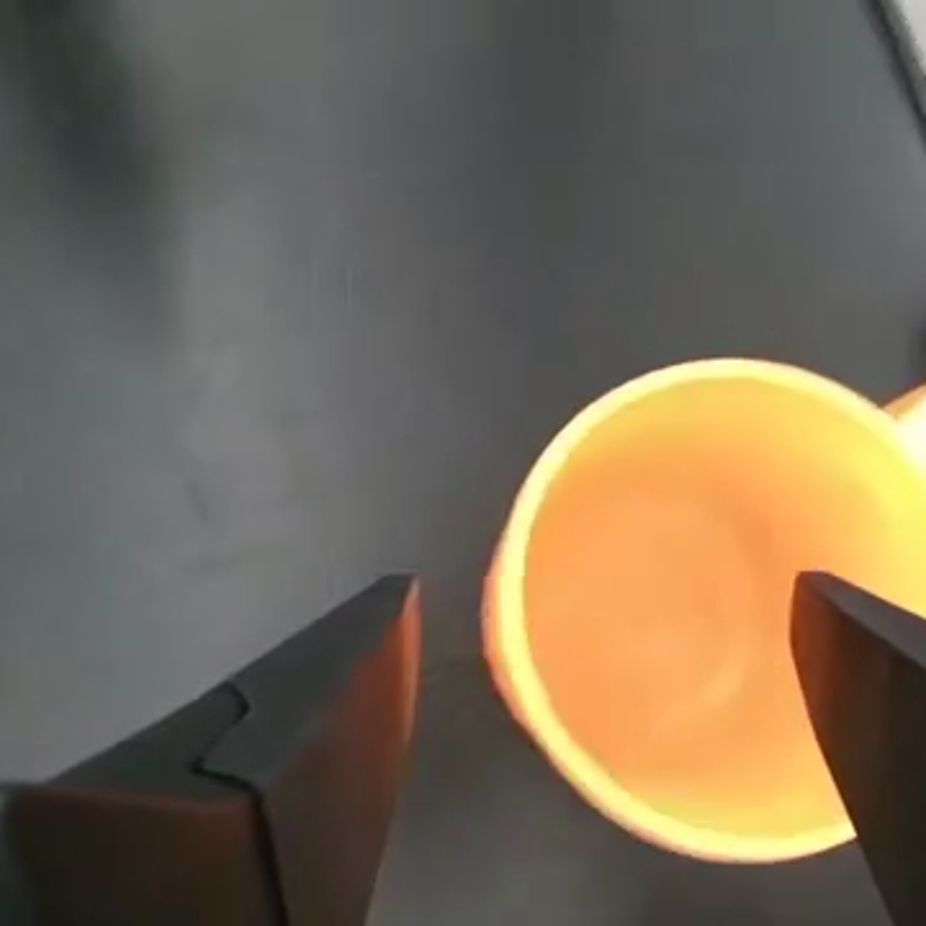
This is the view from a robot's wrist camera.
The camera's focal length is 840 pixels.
how much left or right till im lined up with the orange cup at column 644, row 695
Give it in inches.
Answer:
right: 0.7 inches
How far is the orange cup from the tool's pointing line, up or down, in the wrist camera image (inches)?
Answer:
down: 2.6 inches
What is the distance between the camera and the orange cup (inches)?
Answer:
8.1 inches
